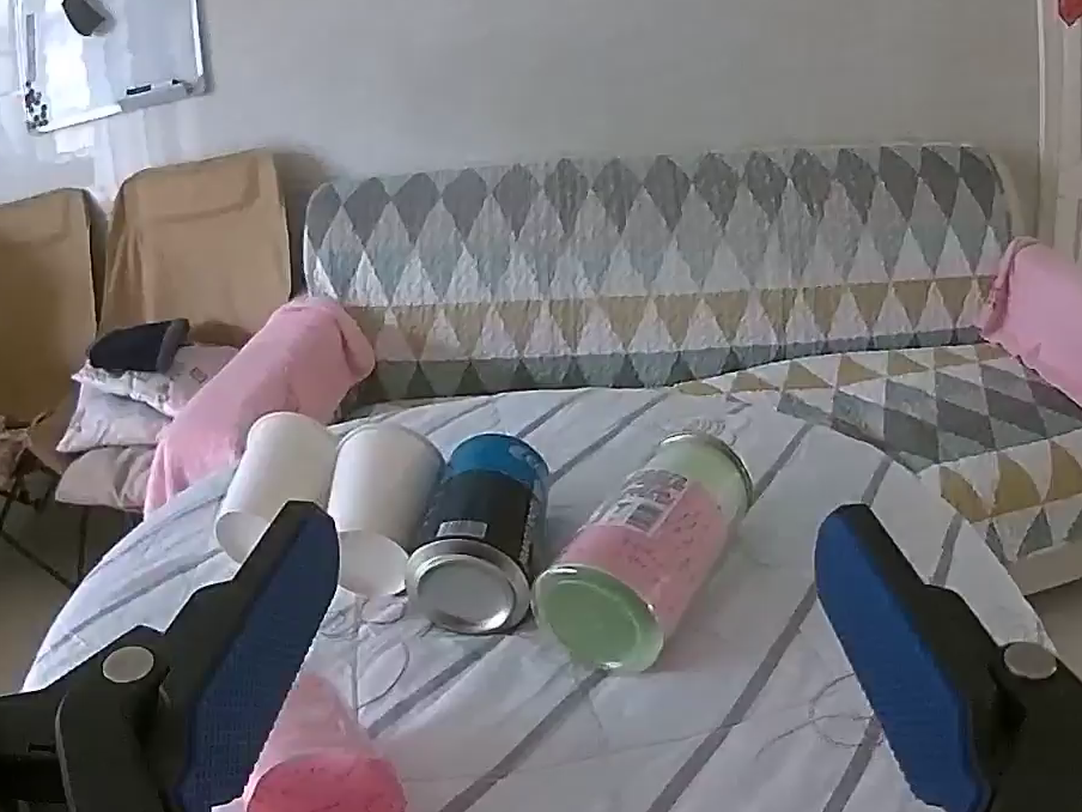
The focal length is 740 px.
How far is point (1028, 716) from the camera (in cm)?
6.1
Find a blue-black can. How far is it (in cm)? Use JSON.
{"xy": [469, 569], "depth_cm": 33.5}
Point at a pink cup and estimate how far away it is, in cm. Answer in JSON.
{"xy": [323, 797], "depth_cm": 21.2}
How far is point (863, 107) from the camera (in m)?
1.58
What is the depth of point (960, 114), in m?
1.59
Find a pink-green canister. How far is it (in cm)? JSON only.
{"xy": [630, 575], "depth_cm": 30.2}
